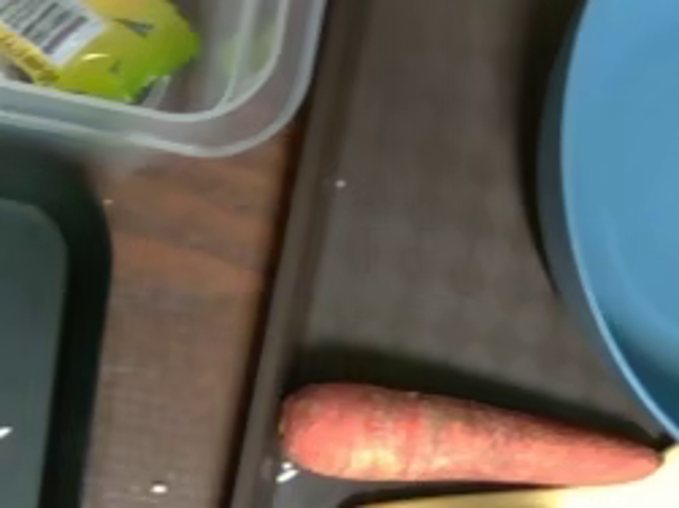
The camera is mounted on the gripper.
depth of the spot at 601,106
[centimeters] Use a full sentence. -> Seen from the camera, the spot at 601,106 lies at a depth of 28.5 centimetres.
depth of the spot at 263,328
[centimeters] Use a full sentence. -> Seen from the camera, the spot at 263,328 lies at a depth of 26.0 centimetres.
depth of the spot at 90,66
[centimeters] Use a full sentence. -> Seen from the camera, the spot at 90,66 lies at a depth of 22.4 centimetres.
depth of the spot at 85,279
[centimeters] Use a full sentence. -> Seen from the camera, the spot at 85,279 lies at a depth of 23.9 centimetres.
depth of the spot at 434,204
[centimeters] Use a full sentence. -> Seen from the camera, the spot at 434,204 lies at a depth of 27.6 centimetres.
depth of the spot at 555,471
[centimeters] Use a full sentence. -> Seen from the camera, the spot at 555,471 lies at a depth of 26.2 centimetres.
